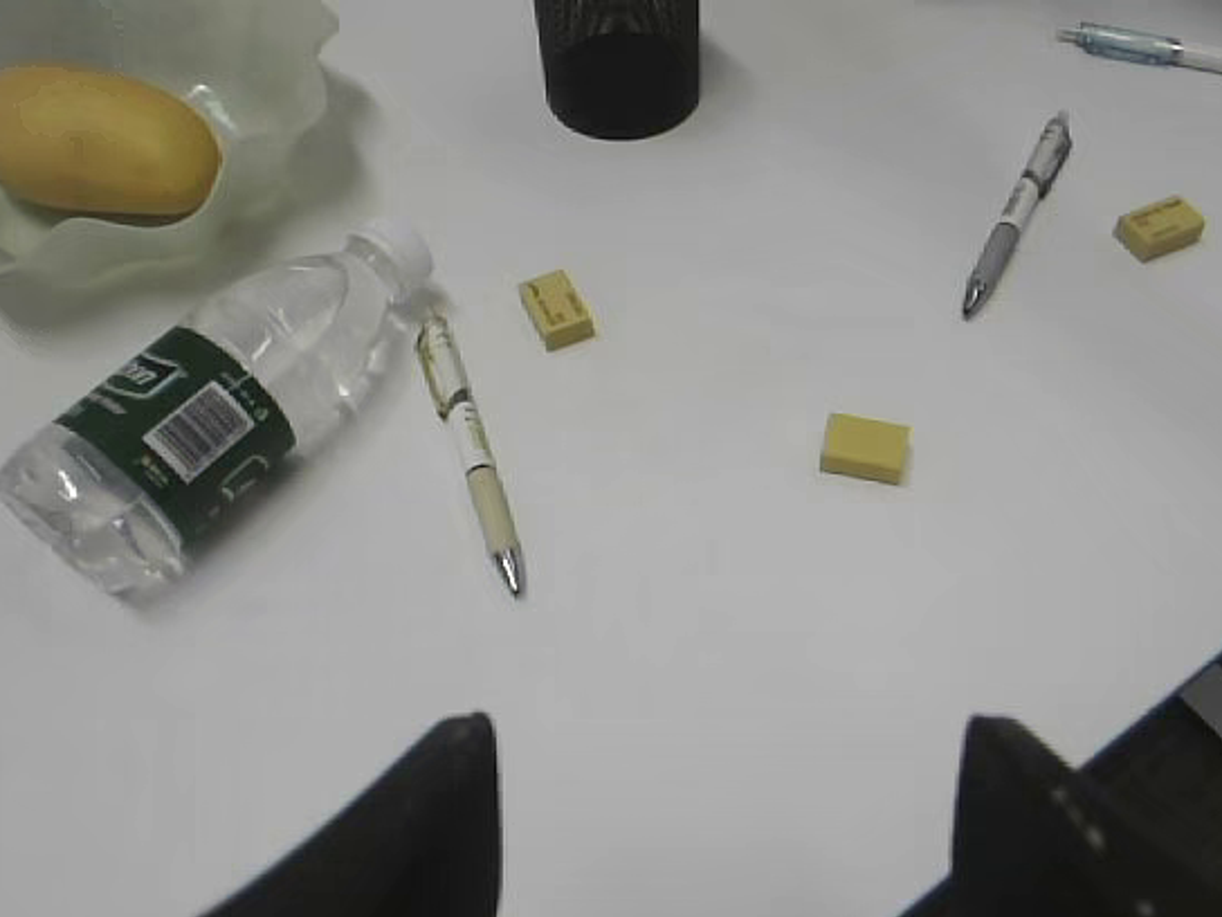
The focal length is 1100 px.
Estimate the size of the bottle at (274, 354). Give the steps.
Physical span ≈ 17.5 cm
Edges: (56, 549), (413, 231)
Span in the image = √((413 − 56)² + (549 − 231)²) = 478 px
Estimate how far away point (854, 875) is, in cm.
33.3
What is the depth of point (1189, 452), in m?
0.424
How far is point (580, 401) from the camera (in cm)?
44.2
